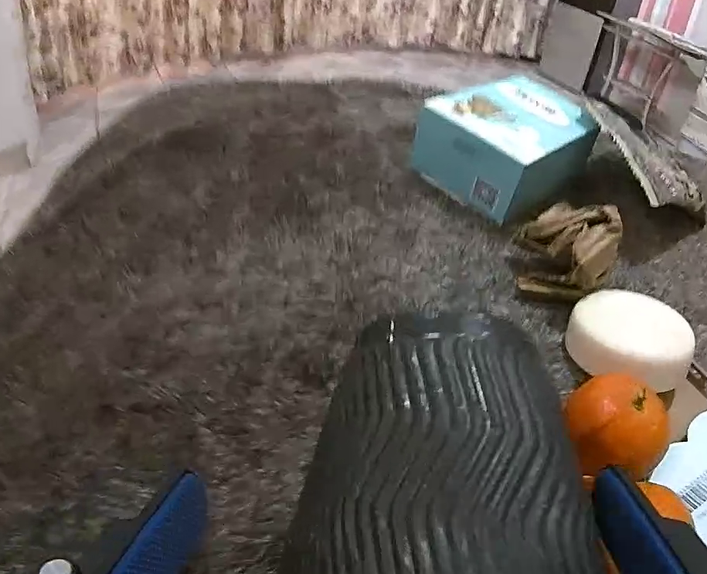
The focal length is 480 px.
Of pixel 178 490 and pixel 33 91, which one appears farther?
pixel 33 91

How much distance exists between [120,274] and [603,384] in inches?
7.98

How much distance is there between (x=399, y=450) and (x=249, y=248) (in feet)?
0.476

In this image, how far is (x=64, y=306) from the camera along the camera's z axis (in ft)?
0.599

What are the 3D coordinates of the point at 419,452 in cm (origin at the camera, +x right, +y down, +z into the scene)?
(1.3, 3.4, 9.5)

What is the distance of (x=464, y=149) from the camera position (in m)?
0.247

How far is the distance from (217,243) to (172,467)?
11.1cm

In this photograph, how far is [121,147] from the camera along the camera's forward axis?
0.904ft

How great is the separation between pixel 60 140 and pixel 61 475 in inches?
67.36

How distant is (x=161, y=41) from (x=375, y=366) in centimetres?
219.5

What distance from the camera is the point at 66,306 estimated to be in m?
0.183

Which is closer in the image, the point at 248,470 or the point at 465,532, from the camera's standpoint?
the point at 465,532

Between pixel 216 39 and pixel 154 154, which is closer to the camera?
pixel 154 154

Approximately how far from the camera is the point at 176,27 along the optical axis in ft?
5.849

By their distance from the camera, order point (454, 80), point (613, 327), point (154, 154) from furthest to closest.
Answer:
point (454, 80)
point (154, 154)
point (613, 327)

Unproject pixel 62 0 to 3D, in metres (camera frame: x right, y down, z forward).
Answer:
(-1.217, -1.213, 1.434)

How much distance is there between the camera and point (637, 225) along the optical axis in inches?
10.87

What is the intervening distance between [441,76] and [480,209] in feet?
6.961

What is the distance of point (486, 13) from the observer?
7.686 feet

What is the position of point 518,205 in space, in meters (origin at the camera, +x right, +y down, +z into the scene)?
(0.090, -0.046, 0.251)

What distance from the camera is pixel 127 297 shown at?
0.190m

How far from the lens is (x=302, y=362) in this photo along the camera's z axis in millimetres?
176

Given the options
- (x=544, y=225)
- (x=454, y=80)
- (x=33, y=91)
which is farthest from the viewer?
(x=454, y=80)
